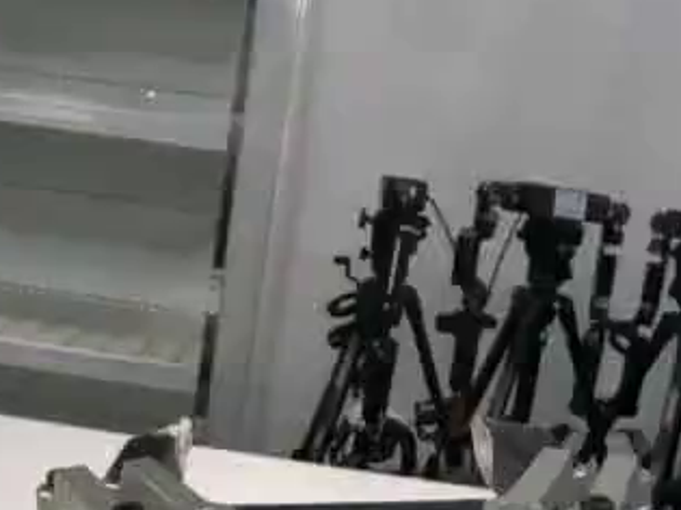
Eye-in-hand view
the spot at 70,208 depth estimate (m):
1.41
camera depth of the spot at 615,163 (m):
1.60
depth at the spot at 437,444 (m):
1.18
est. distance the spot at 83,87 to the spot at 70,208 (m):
0.24
